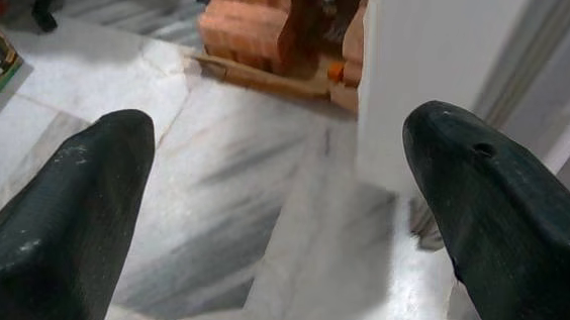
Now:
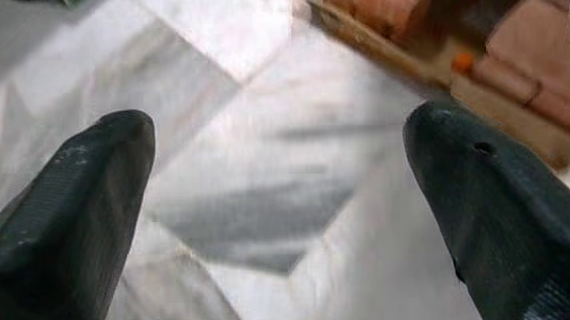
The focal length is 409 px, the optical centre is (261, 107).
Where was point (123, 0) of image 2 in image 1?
[21, 104]
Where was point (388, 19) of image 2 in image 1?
[263, 54]
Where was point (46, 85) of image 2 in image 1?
out of view
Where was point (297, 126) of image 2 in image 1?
[215, 169]
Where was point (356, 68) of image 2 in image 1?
[251, 103]
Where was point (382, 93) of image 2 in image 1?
[279, 117]
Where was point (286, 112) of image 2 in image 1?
[202, 160]
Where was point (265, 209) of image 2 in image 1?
[207, 253]
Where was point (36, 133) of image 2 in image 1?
out of view
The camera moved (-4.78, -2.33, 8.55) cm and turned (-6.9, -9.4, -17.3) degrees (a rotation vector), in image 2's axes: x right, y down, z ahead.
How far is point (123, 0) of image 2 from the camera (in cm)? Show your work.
Same point in image 1: (21, 104)
Lens distortion: small
Corrected for the turn = (21, 104) rotated by (6.9, 9.4, 17.3) degrees = (118, -1)
Shift in x = 118 - 123 = -5 px, too small to triangulate
Depth by eye ≈ 107.9 cm
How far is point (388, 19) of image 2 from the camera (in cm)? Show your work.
Same point in image 1: (263, 54)
Lens distortion: small
Corrected for the turn = (263, 54) rotated by (6.9, 9.4, 17.3) degrees = (355, 16)
Shift in x = 355 - 388 = -33 px
Pixels from centre = 355 - 261 = 94 px
Depth = (focal length * move right - pixels from centre * move ahead) / shift = (409 * (-4.78) - 94 * 8.55) / (-33) = (-1955.02 - 803.7) / (-33) = -2758.72 / (-33) = 83.6 cm
